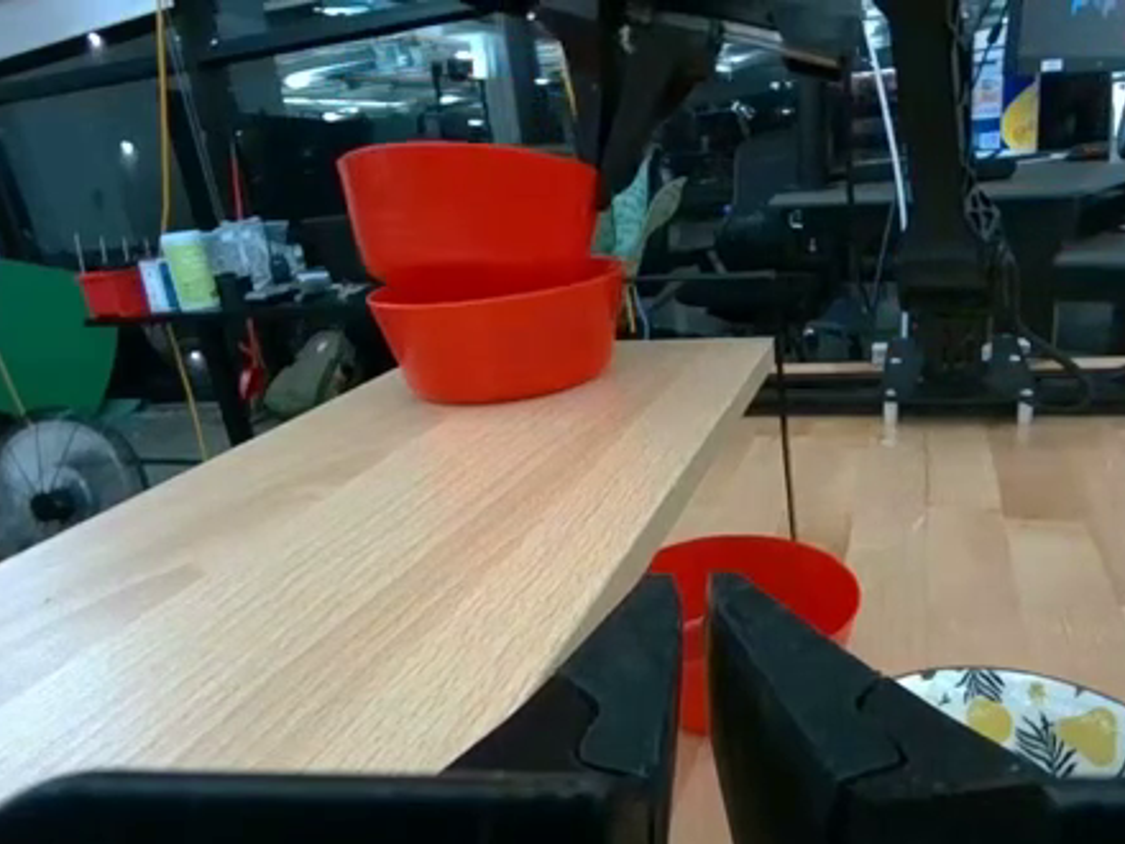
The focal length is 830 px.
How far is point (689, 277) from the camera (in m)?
0.672
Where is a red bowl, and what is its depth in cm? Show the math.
Position in the image: (512, 346)
Edge pixels: (391, 351), (614, 321)
Size in the image = sqrt((614 - 391)^2 + (351 - 321)^2) = 225 px
Real size ≈ 10.2 cm
Distance from the camera = focal length * real size / size in the image = 830 * 10.2 / 225 = 37.6 cm
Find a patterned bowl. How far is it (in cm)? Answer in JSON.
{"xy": [1075, 730], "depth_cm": 28.7}
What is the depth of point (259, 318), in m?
3.028
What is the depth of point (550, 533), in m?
0.240
